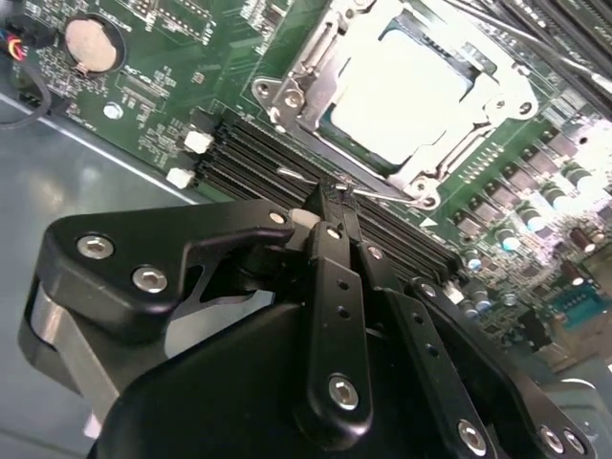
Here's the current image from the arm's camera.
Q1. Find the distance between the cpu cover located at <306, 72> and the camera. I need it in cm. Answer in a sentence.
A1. The depth of the cpu cover located at <306, 72> is 14.9 centimetres.

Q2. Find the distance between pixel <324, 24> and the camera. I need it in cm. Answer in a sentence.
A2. The depth of pixel <324, 24> is 13.9 centimetres.

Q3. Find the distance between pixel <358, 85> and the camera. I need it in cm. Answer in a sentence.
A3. The depth of pixel <358, 85> is 14.9 centimetres.

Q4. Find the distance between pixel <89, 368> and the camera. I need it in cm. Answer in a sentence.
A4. The depth of pixel <89, 368> is 6.5 centimetres.

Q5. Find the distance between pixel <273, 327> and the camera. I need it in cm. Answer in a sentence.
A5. The depth of pixel <273, 327> is 7.9 centimetres.

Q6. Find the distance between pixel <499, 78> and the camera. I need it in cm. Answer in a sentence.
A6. The depth of pixel <499, 78> is 14.8 centimetres.

